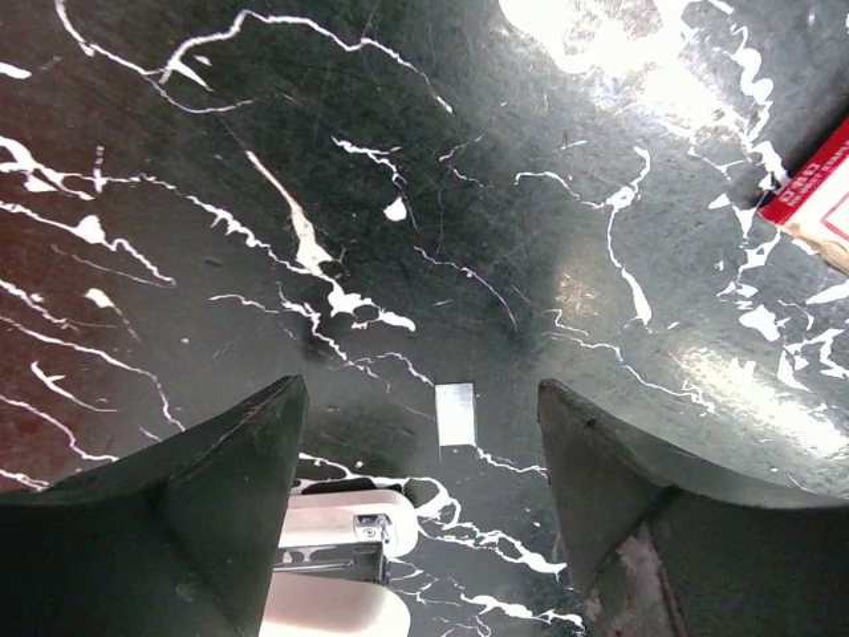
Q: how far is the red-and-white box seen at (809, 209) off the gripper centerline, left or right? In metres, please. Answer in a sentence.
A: The left-right offset of the red-and-white box seen at (809, 209) with respect to the end effector is 0.093 metres right.
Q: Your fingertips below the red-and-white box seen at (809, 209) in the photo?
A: Yes.
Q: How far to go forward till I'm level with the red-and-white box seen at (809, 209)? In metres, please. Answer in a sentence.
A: The gripper's remaining advance to be level with the red-and-white box seen at (809, 209) is 0.018 metres.
